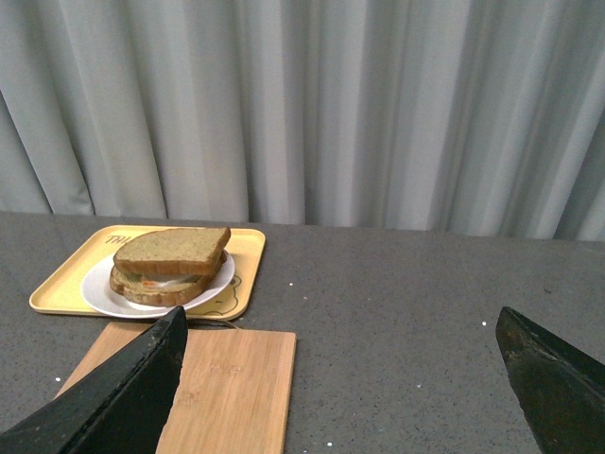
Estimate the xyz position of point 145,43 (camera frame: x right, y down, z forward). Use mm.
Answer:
(-253, -301, 598)

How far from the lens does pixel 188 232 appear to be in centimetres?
54.8

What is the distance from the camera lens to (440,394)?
15.86 inches

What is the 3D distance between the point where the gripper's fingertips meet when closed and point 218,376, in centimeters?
33.6

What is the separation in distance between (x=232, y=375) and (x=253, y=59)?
47.9 cm

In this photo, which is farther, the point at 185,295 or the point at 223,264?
the point at 223,264

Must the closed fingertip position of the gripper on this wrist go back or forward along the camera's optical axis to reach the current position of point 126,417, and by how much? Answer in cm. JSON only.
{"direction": "back", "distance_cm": 2.9}

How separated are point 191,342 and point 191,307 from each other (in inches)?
2.05

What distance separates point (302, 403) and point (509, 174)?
1.716 feet

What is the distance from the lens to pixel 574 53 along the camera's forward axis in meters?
0.572

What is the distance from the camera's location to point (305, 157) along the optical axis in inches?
27.50

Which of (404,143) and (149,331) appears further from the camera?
(404,143)

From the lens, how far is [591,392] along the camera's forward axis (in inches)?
2.78

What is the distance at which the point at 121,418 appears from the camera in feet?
0.231

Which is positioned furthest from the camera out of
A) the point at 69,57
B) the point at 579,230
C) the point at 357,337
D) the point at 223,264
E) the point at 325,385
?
the point at 579,230

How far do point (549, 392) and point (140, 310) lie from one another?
49.1cm

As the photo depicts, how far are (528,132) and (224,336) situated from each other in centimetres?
57.8

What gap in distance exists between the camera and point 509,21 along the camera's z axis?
1.834ft

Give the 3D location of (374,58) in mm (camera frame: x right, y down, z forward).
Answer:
(114, -275, 595)

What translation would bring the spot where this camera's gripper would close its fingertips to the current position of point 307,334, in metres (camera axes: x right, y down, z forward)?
(-0.002, 0.108, 0.378)

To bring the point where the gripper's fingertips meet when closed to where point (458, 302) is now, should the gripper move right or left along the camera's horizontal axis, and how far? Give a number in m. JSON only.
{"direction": "right", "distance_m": 0.212}

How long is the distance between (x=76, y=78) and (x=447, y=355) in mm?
701

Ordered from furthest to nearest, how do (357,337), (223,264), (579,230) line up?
(579,230)
(223,264)
(357,337)

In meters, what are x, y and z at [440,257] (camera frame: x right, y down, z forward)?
(0.229, 0.044, 0.629)

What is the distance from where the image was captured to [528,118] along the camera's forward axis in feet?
1.977

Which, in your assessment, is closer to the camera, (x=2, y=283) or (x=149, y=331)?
(x=149, y=331)

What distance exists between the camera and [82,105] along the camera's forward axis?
64.0 centimetres
